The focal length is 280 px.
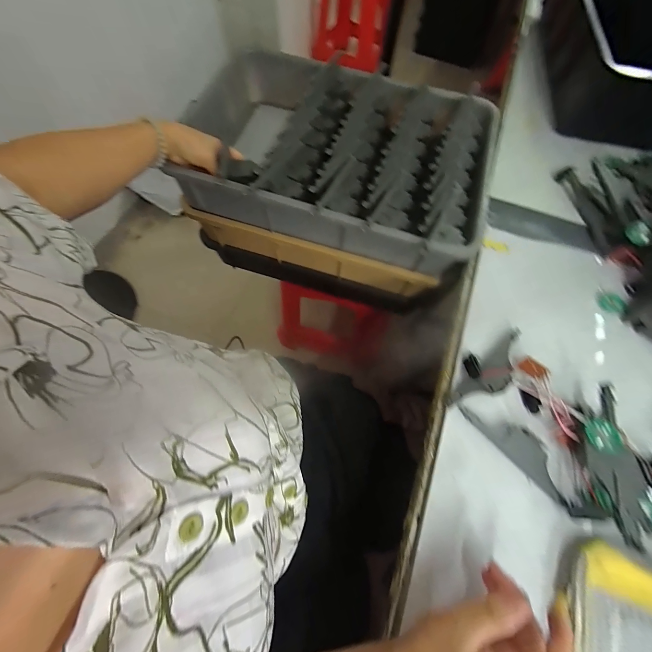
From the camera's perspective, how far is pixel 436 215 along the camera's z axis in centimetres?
40.0

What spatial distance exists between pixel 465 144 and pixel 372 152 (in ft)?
0.530

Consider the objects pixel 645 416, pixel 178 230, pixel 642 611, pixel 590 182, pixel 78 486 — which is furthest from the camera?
pixel 178 230

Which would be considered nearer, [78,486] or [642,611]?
[78,486]

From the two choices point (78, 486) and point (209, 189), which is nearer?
point (78, 486)

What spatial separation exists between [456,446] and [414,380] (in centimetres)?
88.9

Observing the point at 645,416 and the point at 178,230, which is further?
the point at 178,230

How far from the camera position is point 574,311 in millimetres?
459

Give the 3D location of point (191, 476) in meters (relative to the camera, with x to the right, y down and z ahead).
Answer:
(-0.076, 0.085, 0.158)

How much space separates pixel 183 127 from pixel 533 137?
0.647 meters

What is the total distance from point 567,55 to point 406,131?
0.372 metres

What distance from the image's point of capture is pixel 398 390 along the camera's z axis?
1199 millimetres

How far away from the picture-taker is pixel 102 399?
14.2 centimetres

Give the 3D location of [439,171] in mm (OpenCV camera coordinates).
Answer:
(179, -242, 436)

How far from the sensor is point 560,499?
29.1cm

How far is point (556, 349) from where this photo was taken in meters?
0.480

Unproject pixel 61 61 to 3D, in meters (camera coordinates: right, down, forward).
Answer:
(-0.575, -0.576, 0.600)

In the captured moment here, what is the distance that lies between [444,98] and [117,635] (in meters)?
0.758

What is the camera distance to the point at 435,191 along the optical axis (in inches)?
16.63

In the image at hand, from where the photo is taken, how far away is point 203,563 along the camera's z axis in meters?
0.152

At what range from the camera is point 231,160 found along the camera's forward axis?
0.450m

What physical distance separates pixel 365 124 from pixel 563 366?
1.744ft

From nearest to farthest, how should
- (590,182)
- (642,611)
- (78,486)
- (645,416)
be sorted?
(78,486)
(642,611)
(645,416)
(590,182)
